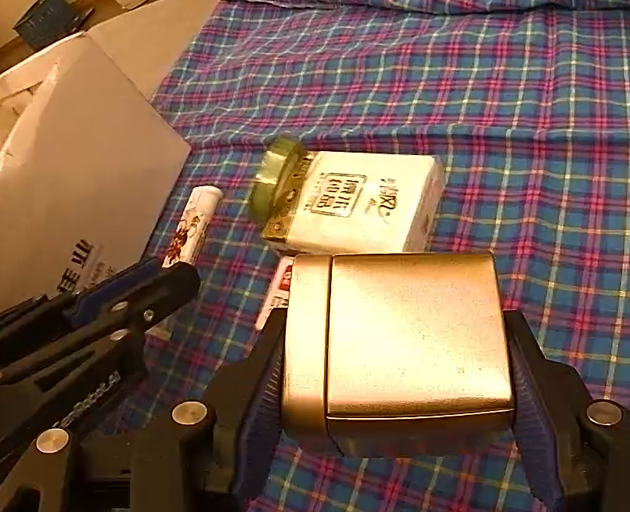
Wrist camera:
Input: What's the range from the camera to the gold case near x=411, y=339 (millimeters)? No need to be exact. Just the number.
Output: 103
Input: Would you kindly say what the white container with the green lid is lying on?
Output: A plaid cloth
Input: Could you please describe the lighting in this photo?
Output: The lighting is warm and yellowish, with a bright reflection on the shiny surface nearest the camera.
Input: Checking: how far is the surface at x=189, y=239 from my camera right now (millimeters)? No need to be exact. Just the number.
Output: 227
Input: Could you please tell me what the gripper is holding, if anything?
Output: A shiny gold box
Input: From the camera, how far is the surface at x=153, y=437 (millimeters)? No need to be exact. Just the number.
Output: 77
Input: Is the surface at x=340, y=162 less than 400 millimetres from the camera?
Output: yes
